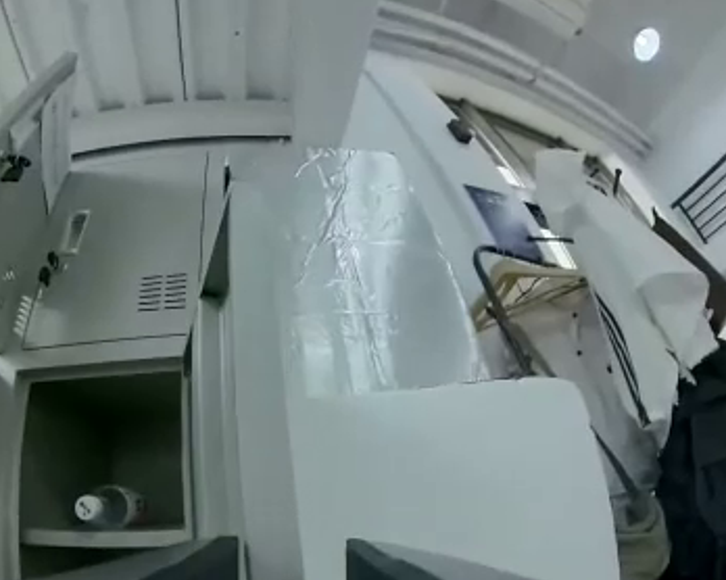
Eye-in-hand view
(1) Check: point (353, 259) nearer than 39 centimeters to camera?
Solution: no
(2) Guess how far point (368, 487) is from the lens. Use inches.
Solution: 10.5 inches
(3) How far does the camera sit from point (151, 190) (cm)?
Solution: 50.3 centimeters
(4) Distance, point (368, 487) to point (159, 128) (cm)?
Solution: 168.6 centimeters
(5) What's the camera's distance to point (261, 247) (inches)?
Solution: 5.9 inches
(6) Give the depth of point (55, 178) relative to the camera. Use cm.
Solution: 41.3 centimeters
